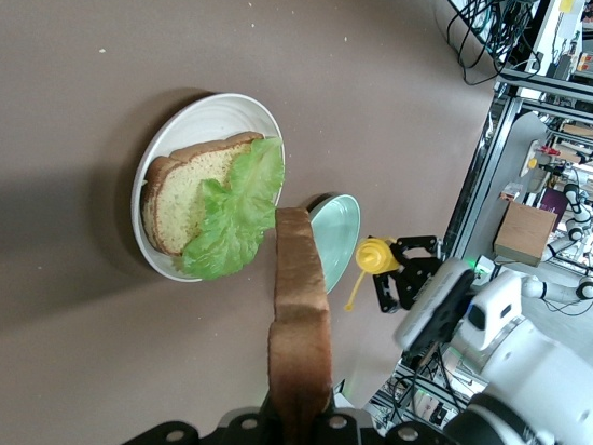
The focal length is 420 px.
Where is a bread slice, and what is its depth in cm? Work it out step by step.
Location: (300, 356)
Edges: (269, 346), (330, 346)
Apparent span = 330 - 269 = 61 px
Actual span: about 1.8 cm
Distance from the camera = focal length * actual span / apparent span = 420 * 1.8 / 61 = 12.4 cm
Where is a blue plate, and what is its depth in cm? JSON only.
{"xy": [336, 215], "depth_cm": 72.1}
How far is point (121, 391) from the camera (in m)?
0.45
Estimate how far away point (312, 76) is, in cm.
53.4
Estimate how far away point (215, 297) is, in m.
0.53
